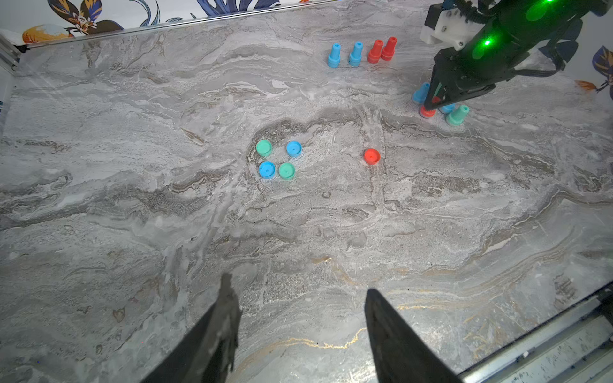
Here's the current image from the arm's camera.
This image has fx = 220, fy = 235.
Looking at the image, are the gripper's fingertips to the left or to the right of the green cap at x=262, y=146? right
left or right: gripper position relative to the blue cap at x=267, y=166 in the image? right
